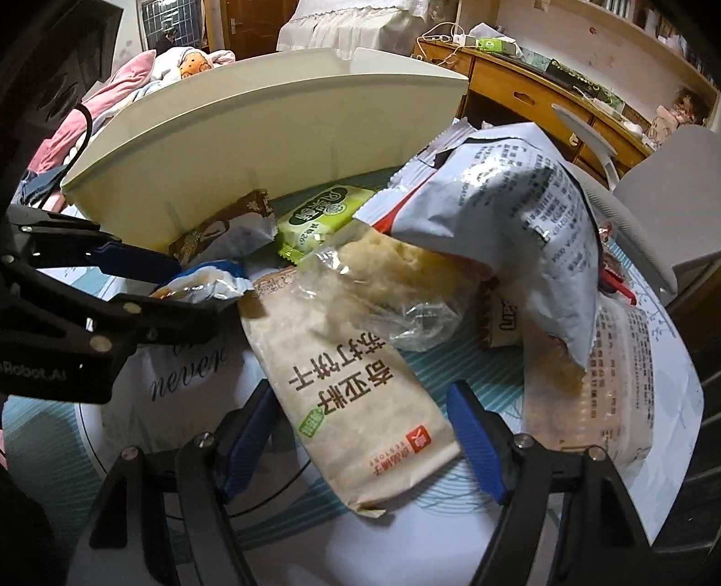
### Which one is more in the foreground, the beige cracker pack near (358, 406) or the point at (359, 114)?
The beige cracker pack near (358, 406)

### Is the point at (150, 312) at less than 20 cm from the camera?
Yes

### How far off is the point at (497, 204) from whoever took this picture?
Around 8.0 cm

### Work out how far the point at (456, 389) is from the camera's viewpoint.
Around 10.7 cm

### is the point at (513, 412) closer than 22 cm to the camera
Yes

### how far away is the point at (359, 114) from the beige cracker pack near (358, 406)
Around 17.2 cm

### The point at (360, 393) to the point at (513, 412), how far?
Around 8.4 cm

